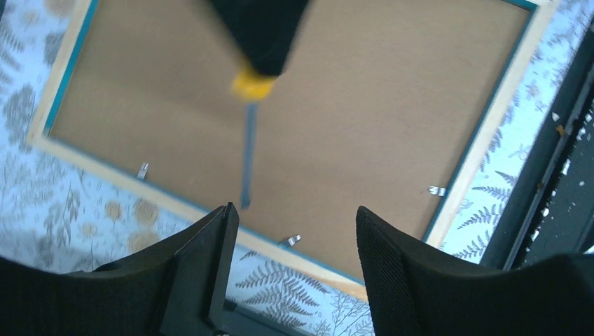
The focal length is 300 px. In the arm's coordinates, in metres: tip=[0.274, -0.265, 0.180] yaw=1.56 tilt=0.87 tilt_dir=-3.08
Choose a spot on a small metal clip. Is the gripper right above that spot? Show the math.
Small metal clip: pixel (143, 171)
Going straight down, the gripper lands at: (308, 188)
Gap right in the picture ≈ -0.176 m
Gap up in the picture ≈ 0.017 m
Picture right, in the arm's axes = (cos(yaw), sin(yaw)) = (cos(1.56), sin(1.56)) = (0.011, 1.000)
Picture up, in the arm's axes = (-sin(yaw), cos(yaw)) = (-1.000, 0.011)
Move = gap right × picture right + gap up × picture up = -0.176 × (0.011, 1.000) + 0.017 × (-1.000, 0.011) = (-0.019, -0.176) m
Goal = tip + move = (0.274, -0.265) + (-0.019, -0.176) = (0.255, -0.441) m
Distance to move = √((-0.019)² + (-0.176)²) = 0.177 m
Lined up (within 0.02 m)? 0.177 ≥ 0.02, so no
